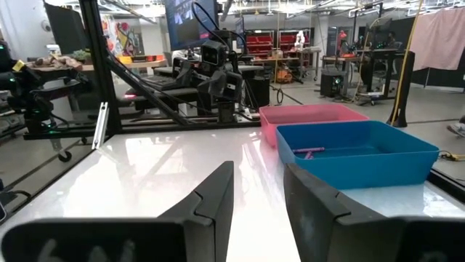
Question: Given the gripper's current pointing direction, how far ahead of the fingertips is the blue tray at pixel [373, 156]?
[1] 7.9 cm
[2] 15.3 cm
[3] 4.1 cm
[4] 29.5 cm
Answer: 4

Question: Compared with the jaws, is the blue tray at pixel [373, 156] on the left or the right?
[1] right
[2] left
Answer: 1

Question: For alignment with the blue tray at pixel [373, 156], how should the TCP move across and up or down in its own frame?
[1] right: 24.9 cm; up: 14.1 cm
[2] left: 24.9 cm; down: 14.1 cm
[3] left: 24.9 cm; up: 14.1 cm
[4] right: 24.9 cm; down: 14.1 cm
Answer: 4

